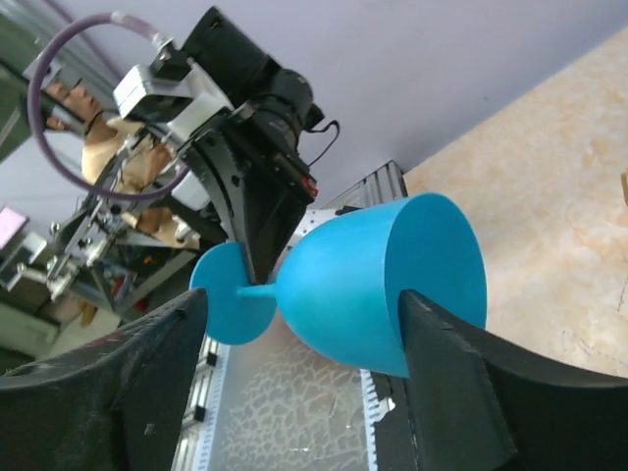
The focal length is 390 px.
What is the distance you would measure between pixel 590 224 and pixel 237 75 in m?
0.427

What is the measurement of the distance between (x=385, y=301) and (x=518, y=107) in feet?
2.119

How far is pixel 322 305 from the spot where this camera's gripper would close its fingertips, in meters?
0.018

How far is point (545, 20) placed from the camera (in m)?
0.629

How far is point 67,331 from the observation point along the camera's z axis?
4779mm

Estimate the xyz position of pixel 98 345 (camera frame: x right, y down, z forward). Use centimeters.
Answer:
(-4.9, 2.4, 8.6)

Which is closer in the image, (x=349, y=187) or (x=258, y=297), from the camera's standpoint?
(x=258, y=297)

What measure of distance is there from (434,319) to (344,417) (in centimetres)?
47.8

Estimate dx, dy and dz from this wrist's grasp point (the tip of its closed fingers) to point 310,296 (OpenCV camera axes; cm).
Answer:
(0.2, 0.5, 2.0)

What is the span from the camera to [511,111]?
65.1 centimetres

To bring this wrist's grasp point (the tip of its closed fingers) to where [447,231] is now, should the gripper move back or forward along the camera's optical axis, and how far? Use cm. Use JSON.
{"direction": "forward", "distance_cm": 2.2}

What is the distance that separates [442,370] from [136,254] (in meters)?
3.766

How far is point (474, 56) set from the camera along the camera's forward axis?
2.204 ft

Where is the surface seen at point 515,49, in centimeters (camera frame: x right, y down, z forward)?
(35.1, -32.9, 66.2)

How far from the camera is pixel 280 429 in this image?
595 millimetres

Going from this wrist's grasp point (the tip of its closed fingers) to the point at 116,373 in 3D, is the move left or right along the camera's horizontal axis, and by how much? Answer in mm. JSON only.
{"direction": "left", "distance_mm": 35}

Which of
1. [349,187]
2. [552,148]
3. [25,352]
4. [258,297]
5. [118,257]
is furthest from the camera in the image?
[25,352]

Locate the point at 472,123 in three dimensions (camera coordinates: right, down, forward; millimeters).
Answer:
(314, -229, 756)

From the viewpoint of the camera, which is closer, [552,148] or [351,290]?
[351,290]

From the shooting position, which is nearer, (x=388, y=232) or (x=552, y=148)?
(x=388, y=232)

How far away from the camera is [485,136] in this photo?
66.1 centimetres

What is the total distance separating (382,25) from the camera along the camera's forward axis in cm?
64.2

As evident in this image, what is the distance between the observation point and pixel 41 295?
15.804 ft

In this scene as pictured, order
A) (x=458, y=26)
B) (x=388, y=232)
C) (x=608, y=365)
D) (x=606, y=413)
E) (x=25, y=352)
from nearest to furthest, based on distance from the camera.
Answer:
(x=606, y=413) → (x=388, y=232) → (x=608, y=365) → (x=458, y=26) → (x=25, y=352)

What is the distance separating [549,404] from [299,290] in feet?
0.415

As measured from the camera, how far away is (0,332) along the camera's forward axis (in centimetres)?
447.2

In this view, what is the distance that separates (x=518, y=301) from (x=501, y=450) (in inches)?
17.36
